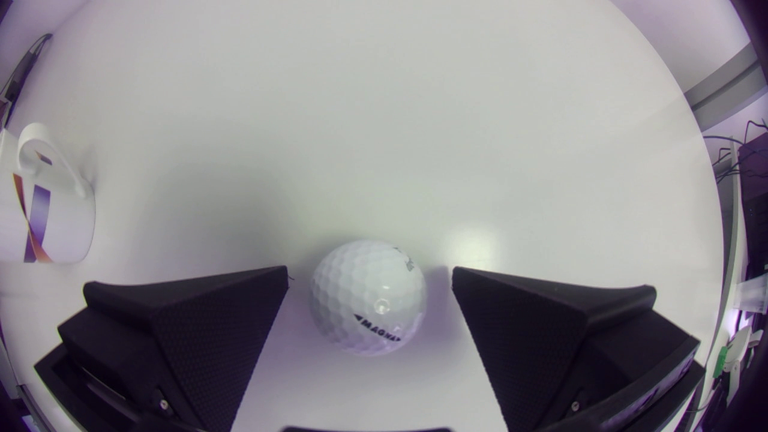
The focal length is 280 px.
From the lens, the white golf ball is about 0.082 m away.
